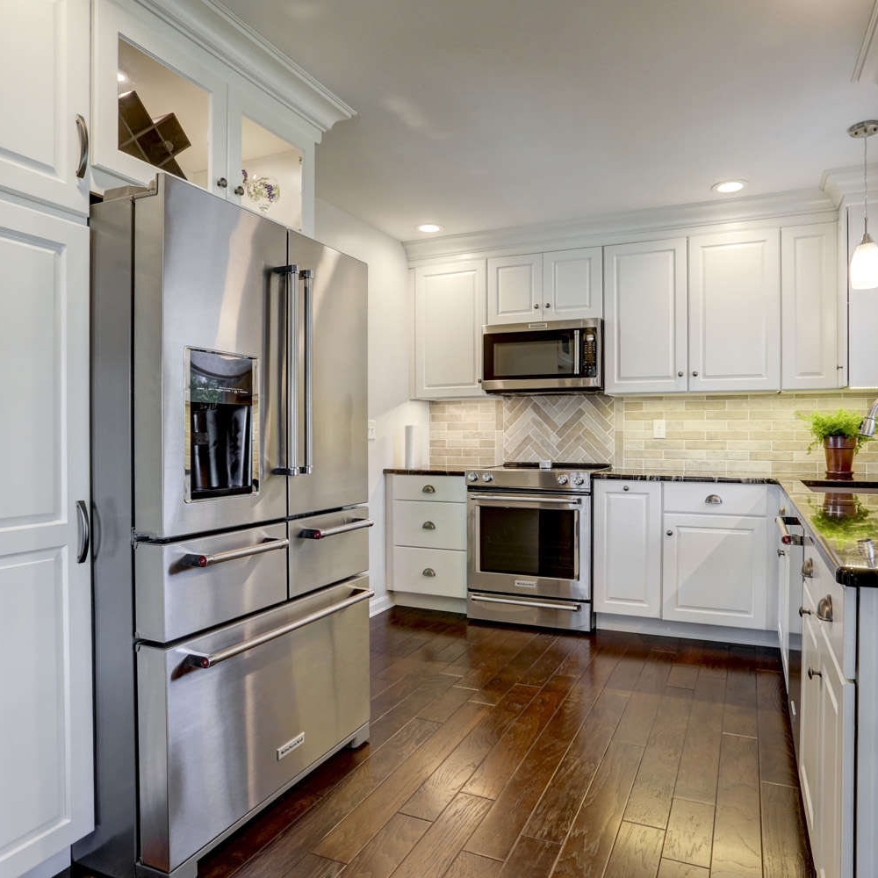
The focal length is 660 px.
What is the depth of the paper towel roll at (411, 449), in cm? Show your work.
Endpoints: (411, 424), (411, 468)
True size: about 28.5 cm
Size in pixels = 468 - 424 = 44 px
Depth = focal length * true size / size in pixels = 660 * 28.5 / 44 = 427.5 cm
